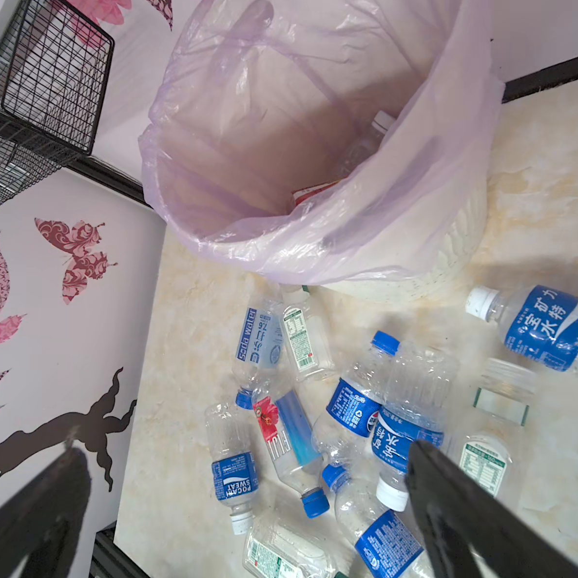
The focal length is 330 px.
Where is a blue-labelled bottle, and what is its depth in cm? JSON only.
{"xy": [346, 423], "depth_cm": 38.0}
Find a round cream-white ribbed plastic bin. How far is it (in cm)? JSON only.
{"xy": [463, 238], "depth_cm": 31.9}
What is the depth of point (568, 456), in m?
0.299
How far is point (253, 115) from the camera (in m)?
0.387
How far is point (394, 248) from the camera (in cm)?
20.8
